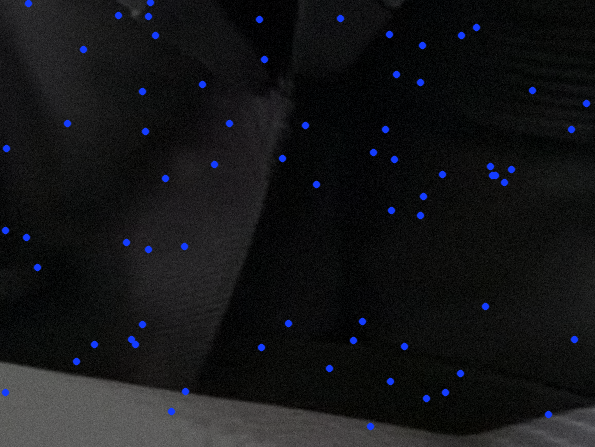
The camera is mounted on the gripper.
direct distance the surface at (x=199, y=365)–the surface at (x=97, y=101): 58 mm
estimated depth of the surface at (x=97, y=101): 141 mm
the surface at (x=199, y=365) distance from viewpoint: 133 mm
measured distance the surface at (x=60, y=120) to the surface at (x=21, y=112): 11 mm
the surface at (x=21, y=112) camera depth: 149 mm
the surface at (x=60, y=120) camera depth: 146 mm
